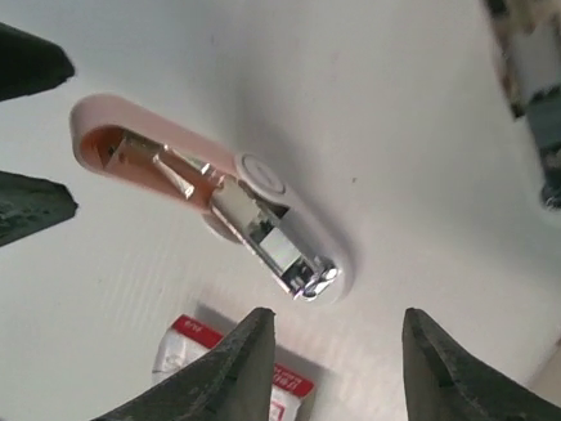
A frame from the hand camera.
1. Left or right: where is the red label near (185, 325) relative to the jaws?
left
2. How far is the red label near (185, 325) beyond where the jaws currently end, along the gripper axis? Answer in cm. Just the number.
4.4
